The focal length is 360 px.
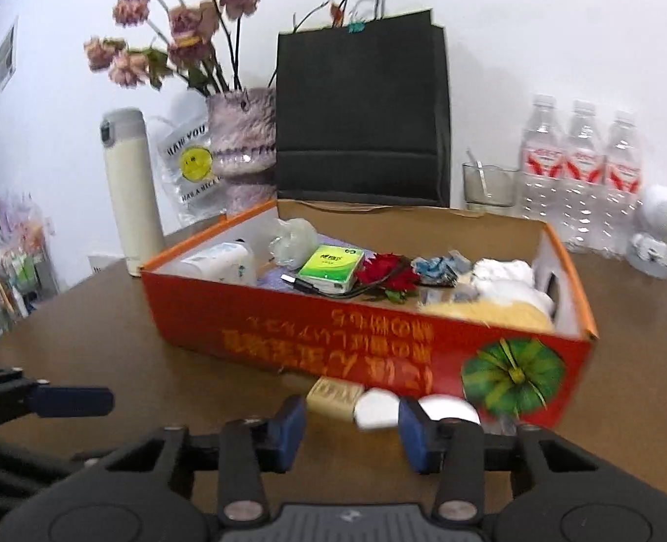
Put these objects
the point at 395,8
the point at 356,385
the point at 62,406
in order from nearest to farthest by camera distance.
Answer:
the point at 62,406 → the point at 356,385 → the point at 395,8

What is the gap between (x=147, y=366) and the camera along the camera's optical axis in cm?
27.0

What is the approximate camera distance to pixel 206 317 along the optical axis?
0.255 meters

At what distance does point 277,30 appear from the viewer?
1.832 ft

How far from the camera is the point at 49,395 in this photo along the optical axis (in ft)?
0.473

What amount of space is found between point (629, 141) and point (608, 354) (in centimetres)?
34.6

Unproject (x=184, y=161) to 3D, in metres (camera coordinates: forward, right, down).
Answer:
(0.666, -0.298, -0.224)

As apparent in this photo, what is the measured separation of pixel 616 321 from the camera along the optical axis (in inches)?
11.11

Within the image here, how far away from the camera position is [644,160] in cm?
38.6

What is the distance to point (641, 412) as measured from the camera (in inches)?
6.85

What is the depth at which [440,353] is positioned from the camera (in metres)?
0.188

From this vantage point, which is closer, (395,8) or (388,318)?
(388,318)

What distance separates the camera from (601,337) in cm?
26.2

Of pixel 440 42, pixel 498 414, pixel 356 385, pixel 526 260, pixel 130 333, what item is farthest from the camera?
pixel 440 42

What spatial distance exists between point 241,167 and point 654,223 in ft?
2.103

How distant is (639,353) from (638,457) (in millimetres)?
131

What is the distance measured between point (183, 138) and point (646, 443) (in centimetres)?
80.2

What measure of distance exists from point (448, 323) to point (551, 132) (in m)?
0.419

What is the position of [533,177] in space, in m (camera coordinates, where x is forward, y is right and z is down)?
(0.447, 0.277, -0.141)

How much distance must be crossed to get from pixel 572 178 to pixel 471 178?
15.0cm

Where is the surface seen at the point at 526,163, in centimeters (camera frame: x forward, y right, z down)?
(44.7, 26.6, -15.9)

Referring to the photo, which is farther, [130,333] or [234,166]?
[234,166]
